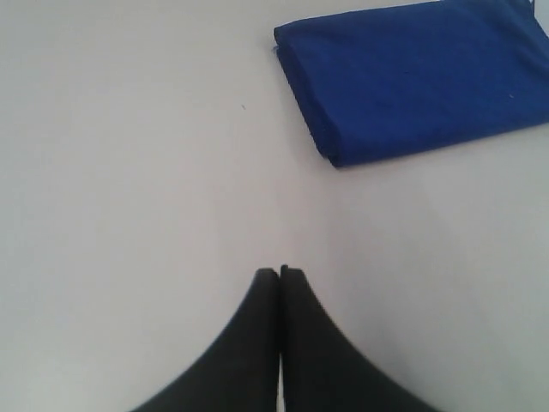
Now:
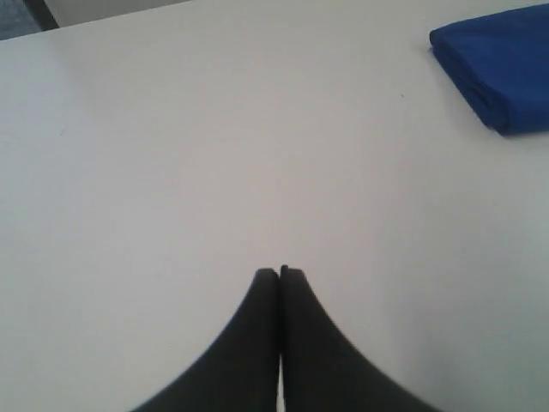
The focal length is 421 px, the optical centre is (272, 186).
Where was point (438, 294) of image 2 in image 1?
hidden
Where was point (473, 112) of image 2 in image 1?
[309, 134]
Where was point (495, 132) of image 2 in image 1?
[328, 162]
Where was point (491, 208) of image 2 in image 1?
[318, 251]
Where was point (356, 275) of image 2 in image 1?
[190, 340]
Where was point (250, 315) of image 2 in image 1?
on the gripper
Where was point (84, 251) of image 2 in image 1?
out of view
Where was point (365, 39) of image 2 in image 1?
[209, 23]
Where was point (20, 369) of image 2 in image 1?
out of view
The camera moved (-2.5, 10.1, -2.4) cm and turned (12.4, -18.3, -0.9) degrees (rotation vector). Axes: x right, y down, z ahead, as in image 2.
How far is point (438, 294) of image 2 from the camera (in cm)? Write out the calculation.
Match in image 1: hidden, so can't triangulate
Depth by eye ≈ 26.0 cm
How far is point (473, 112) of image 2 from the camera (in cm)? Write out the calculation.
Match in image 1: (309, 134)
Lens distortion: small
Without the rotation = (309, 134) rotated by (-12.4, 18.3, 0.9) degrees = (454, 228)
Parallax in y = 228 - 112 = 116 px
Pixels from centre = 228 - 186 = 42 px
Depth = (focal length * move down - pixels from centre * move ahead) / parallax = (421 * 10.1 - 42 * (-2.4)) / 116 = (4252.1 - (-100.8)) / 116 = 4352.9 / 116 = 37.5 cm
